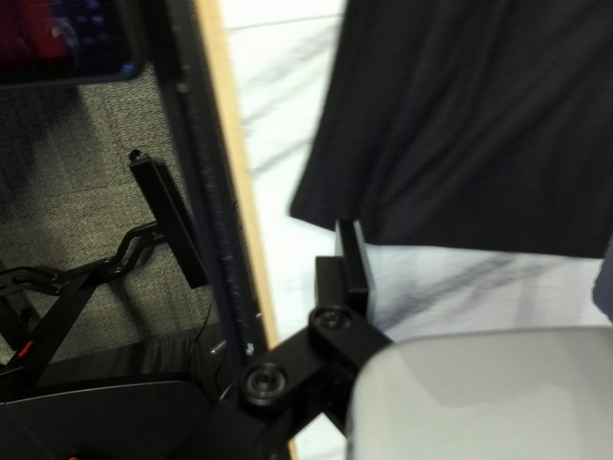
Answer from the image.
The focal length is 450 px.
How much more depth does the spot at column 92, row 287 have than the spot at column 316, row 401 (cm)? Leave out the unit.
93.2

The spot at column 373, row 76 or the spot at column 187, row 222, farther from camera?
spot at column 187, row 222

If I'm looking through this camera, how far away is the spot at column 391, row 211 (cm)? Leave out the unit.
20.7

Depth reading at the spot at column 402, row 52 (cm)? Leave out the unit.
18.1

how far away is the spot at column 286, row 140 from the camera in this shot
[cm] Leave out the unit.
18.7

What is the true 3D distance from the spot at column 316, row 401 to the spot at column 402, row 52 (cm)? Leave out the unit.
14.0

Straight-line distance, the spot at column 391, row 211 to the spot at column 373, row 76 (cm)? Leave out the unit.
6.0

